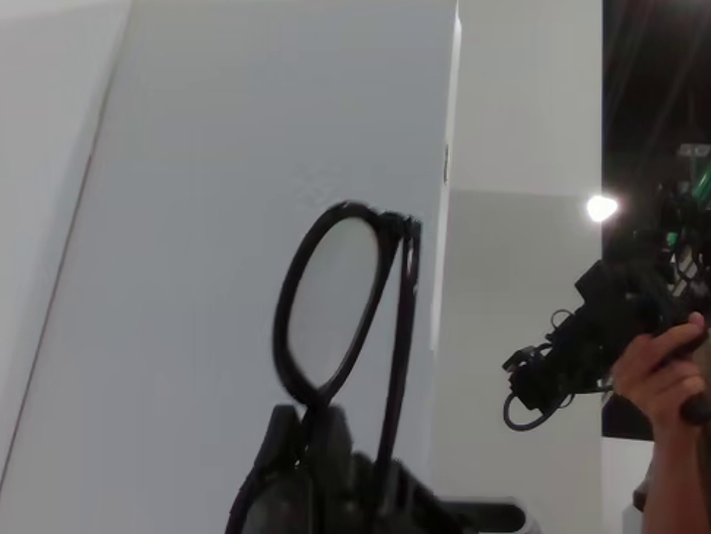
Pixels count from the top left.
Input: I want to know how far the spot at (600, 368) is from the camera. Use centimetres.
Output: It's roughly 85.4 centimetres from the lens.
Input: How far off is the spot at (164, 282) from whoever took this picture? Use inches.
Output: Looks like 34.0 inches.
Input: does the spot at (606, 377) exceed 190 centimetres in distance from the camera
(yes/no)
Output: no
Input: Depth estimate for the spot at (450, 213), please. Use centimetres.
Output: Estimated at 194.5 centimetres.
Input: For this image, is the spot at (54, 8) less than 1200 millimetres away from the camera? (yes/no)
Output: yes
